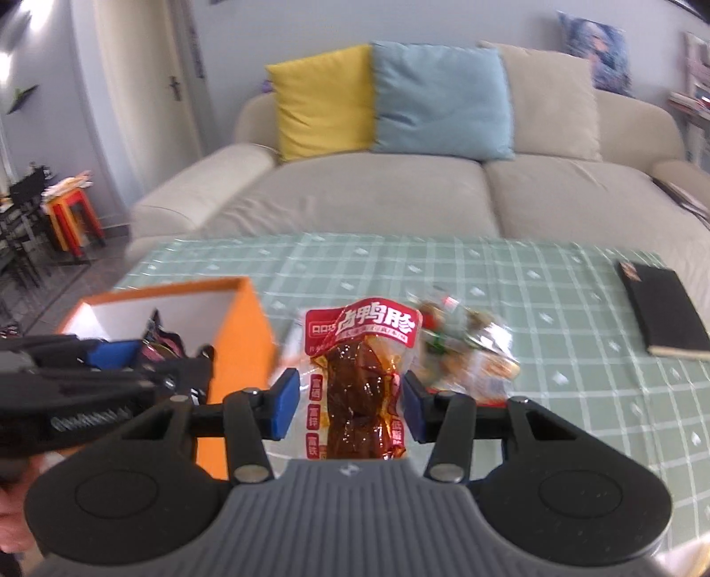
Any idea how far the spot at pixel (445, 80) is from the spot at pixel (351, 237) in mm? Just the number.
651
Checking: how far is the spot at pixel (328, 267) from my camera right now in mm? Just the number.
541
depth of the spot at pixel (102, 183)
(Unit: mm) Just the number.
1764
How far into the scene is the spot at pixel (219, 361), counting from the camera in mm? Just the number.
266
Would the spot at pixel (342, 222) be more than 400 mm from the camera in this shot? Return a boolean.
true
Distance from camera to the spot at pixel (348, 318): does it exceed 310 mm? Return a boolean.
false
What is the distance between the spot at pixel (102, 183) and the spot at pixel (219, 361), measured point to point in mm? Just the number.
2400
